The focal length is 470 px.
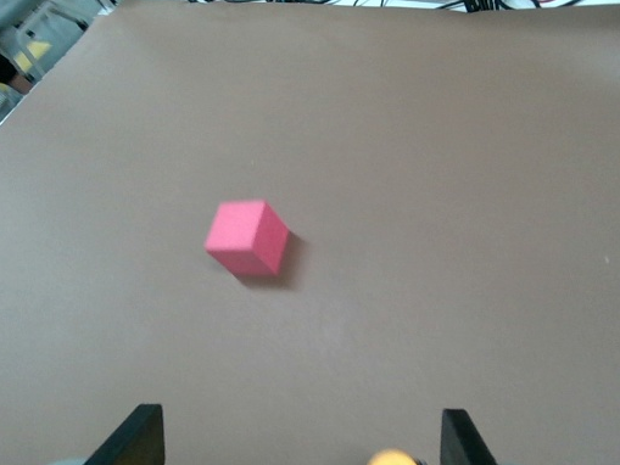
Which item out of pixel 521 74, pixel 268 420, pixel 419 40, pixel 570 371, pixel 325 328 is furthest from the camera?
pixel 419 40

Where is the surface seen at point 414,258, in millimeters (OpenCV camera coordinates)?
(104, 26, 463)

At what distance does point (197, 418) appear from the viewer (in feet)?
1.52

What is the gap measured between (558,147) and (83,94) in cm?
87.1

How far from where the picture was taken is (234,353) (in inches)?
19.20

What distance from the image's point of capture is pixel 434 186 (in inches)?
19.63

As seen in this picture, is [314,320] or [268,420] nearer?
[268,420]

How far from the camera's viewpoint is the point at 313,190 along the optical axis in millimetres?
567

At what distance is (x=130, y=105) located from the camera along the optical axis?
85.7cm

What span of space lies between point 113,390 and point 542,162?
517 millimetres

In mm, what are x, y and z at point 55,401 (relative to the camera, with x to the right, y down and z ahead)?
(-298, 198, 554)

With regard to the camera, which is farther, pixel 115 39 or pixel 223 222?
pixel 115 39

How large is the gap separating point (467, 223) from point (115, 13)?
39.84 inches

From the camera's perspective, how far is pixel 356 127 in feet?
1.96

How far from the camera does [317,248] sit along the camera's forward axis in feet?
1.70

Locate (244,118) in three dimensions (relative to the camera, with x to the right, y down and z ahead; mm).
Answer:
(-95, -165, 700)

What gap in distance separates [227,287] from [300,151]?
199mm

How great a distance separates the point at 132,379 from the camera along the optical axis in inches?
20.67

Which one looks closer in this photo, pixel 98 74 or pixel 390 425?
pixel 390 425

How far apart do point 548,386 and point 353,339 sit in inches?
6.75

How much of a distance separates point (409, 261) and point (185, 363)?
262 mm

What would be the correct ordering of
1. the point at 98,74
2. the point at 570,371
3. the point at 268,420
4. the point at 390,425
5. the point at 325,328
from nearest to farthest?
1. the point at 570,371
2. the point at 390,425
3. the point at 268,420
4. the point at 325,328
5. the point at 98,74

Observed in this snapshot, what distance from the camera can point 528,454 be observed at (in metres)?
0.33
